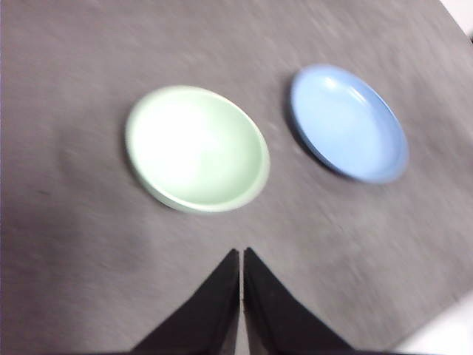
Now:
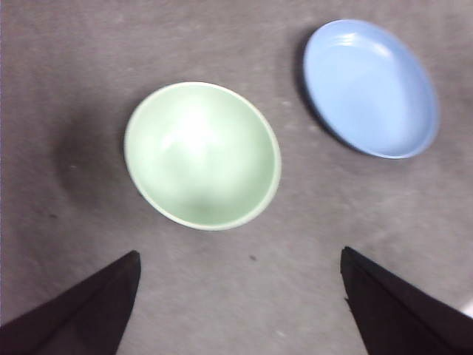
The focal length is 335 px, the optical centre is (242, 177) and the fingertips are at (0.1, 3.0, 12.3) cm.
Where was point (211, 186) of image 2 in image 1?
[202, 182]
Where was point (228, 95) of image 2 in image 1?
[228, 106]
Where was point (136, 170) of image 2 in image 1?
[136, 152]
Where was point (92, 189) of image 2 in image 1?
[88, 174]
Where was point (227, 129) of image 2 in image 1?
[223, 136]
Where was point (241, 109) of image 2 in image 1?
[239, 119]
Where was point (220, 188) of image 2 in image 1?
[210, 184]
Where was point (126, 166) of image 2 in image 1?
[125, 153]
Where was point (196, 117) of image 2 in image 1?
[197, 124]
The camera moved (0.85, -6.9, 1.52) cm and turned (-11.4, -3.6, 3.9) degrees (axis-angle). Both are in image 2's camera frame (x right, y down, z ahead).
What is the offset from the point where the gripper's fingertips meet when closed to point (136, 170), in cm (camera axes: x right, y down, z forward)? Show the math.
Match in image 1: (136, 152)
Lens distortion: small
Corrected for the turn = (136, 152) rotated by (11.4, 3.6, -3.9) degrees = (152, 91)
Shift in y = 91 - 170 = -79 px
Pixels from centre = 91 - 177 = -86 px
Depth = (focal length · move down - pixels from centre · move ahead) / shift = (335 · (-6.9) - (-86) · 1.52) / (-79) = (-2311.5 - (-130.72)) / (-79) = -2180.78 / (-79) = 27.6 cm
Right of the camera = (x - centre x) · depth / focal length = (136 - 242) · 27.6 / 335 = -8.7 cm
Down from the camera = (y - centre y) · depth / focal length = (170 - 177) · 27.6 / 335 = -0.6 cm
From the fingertips = (right, down, depth) - fingertips = (-8.7, -0.6, 27.6) - (0.1, 3.0, 12.3) = (-8.8, -3.6, 15.3) cm
Between the fingers? no
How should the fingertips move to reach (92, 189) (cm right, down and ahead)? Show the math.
Match in image 1: (88, 174)
Lens distortion: small
Corrected for the turn = (88, 174) rotated by (11.4, 3.6, -3.9) degrees = (108, 117)
Shift in y = 117 - 189 = -72 px
Pixels from centre = 117 - 177 = -60 px
Depth = (focal length · move down - pixels from centre · move ahead) / shift = (335 · (-6.9) - (-60) · 1.52) / (-72) = (-2311.5 - (-91.2)) / (-72) = -2220.3 / (-72) = 30.8 cm
Right of the camera = (x - centre x) · depth / focal length = (92 - 242) · 30.8 / 335 = -13.8 cm
Down from the camera = (y - centre y) · depth / focal length = (189 - 177) · 30.8 / 335 = 1.1 cm
From the fingertips = (right, down, depth) - fingertips = (-13.8, 1.1, 30.8) - (0.1, 3.0, 12.3) = (-13.9, -1.9, 18.5) cm
Between the fingers? no
